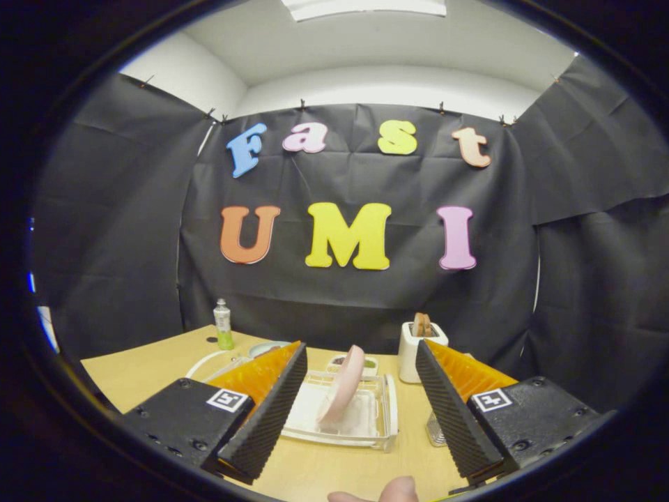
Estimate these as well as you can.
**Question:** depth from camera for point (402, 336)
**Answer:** 0.603 metres

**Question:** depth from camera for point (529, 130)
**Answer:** 0.640 metres

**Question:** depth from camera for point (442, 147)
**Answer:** 0.912 metres

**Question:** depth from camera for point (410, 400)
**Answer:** 0.413 metres

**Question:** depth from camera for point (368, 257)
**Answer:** 0.906 metres

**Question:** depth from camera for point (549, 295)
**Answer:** 0.592 metres

